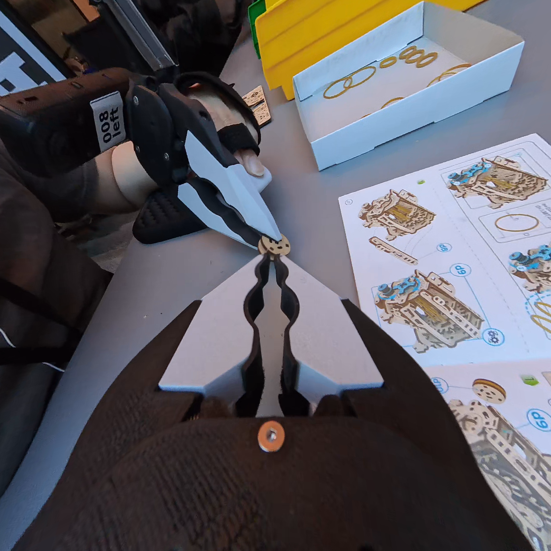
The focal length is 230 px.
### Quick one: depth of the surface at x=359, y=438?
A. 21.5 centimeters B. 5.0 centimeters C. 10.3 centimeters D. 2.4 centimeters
B

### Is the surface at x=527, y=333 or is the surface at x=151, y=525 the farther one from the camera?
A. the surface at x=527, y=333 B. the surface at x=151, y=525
A

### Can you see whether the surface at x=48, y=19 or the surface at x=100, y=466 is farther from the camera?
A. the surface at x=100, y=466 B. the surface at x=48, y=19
B

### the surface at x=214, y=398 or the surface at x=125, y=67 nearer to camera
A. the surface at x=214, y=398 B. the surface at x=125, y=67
A

